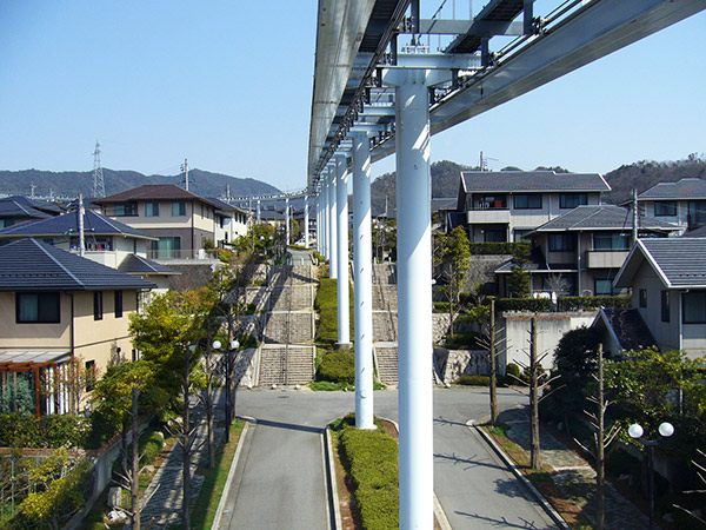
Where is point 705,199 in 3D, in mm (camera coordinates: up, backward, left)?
(4447, -41156, -23997)

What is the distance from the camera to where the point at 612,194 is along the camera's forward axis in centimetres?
7588

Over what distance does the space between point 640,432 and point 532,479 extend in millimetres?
4085

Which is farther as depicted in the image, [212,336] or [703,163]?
[703,163]

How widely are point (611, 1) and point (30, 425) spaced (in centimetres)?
1451

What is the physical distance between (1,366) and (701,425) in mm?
16292

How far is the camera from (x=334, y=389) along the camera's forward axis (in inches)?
952

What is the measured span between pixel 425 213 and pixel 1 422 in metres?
11.5

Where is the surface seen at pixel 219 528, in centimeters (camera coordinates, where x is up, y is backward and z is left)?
(-536, -1232, 272)

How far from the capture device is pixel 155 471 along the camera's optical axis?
1541cm

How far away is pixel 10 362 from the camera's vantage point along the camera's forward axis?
15594 mm

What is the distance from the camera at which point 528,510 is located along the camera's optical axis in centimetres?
1302

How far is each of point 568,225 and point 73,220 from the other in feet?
84.7

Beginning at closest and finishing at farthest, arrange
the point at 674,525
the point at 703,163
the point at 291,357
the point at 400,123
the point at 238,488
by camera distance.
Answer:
the point at 400,123
the point at 674,525
the point at 238,488
the point at 291,357
the point at 703,163

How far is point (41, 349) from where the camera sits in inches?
671

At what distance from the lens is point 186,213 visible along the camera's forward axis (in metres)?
42.9

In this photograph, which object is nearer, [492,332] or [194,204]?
[492,332]

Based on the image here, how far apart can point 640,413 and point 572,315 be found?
40.7ft

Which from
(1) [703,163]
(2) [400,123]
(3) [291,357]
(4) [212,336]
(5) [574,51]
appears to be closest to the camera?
(5) [574,51]

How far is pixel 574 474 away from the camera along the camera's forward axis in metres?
14.9

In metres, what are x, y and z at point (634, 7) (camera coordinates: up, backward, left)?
(2.77, -6.52, -3.04)

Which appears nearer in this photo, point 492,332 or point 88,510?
point 88,510

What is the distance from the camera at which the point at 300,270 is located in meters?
39.2
